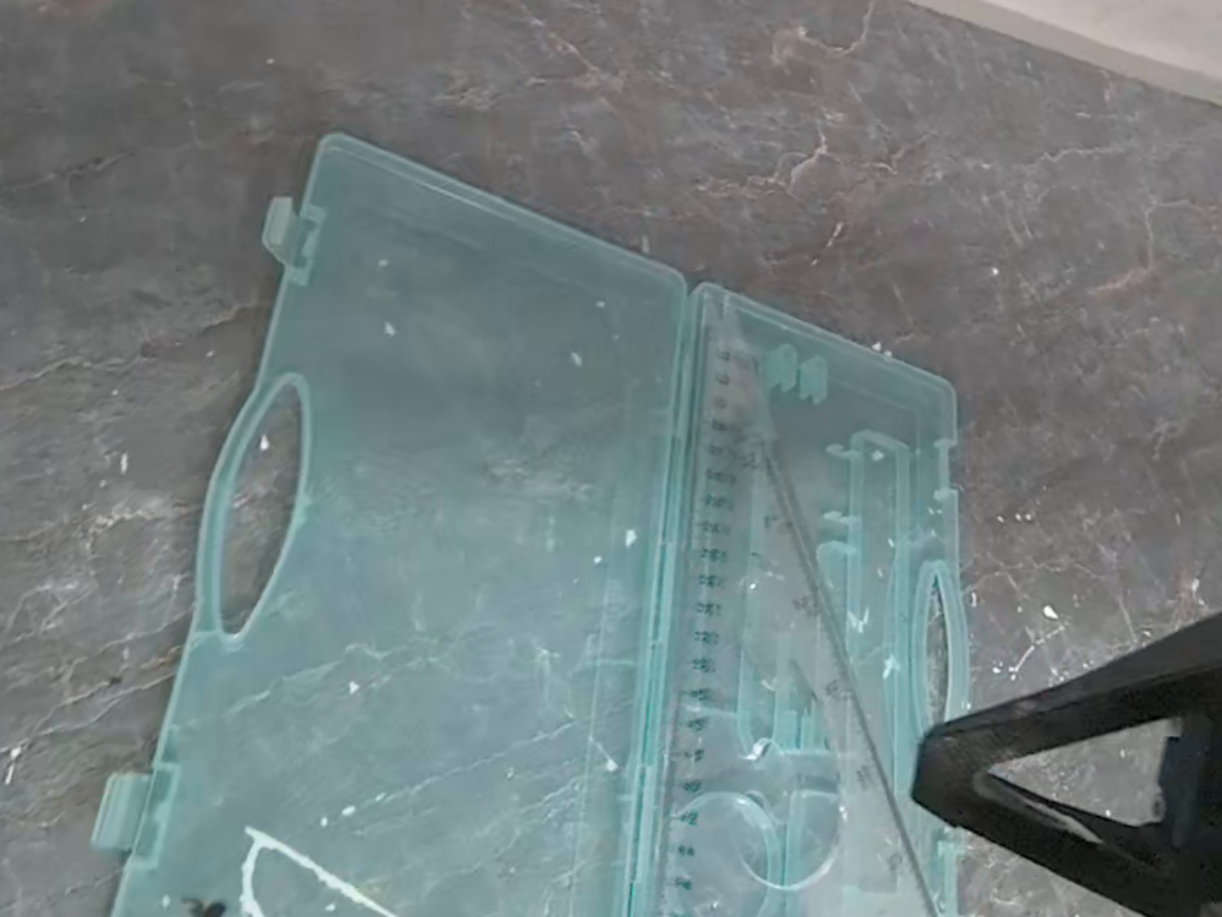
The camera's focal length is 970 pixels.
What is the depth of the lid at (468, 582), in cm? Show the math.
Actual size ≈ 15.5 cm
Edge pixels: (198, 556), (656, 601)
Size in the image = √((656 − 198)² + (601 − 556)²) = 460 px
Distance from the camera = focal length × actual size ÷ size in the image = 970 × 15.5 ÷ 460 = 32.7 cm
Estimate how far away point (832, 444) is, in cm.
43.0
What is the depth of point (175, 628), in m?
0.28
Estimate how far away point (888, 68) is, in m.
0.53
